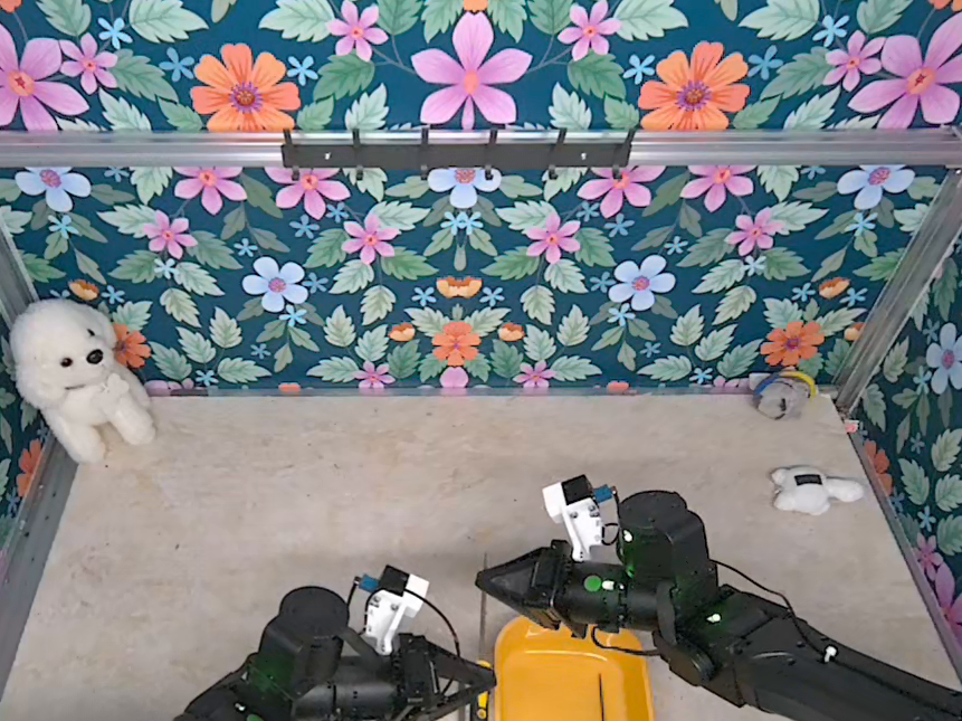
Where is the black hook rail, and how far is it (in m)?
(560, 155), 0.934 m
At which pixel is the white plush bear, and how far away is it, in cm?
(62, 352), 103.5 cm
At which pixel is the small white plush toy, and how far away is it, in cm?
(794, 489), 108.3 cm
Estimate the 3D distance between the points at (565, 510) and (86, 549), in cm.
63.5
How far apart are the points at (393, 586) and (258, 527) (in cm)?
37.5
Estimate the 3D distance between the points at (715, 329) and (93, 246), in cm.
86.7
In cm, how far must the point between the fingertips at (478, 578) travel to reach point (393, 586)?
9.5
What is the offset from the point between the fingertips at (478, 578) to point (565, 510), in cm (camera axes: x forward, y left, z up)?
-2.5, -8.2, 6.9
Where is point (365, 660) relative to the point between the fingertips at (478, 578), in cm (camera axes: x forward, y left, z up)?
-15.3, 10.3, -4.5
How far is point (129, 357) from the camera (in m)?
1.210
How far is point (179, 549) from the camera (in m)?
1.065
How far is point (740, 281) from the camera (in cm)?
112.0
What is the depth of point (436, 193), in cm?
102.0
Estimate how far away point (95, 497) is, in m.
1.118
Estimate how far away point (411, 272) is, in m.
1.111
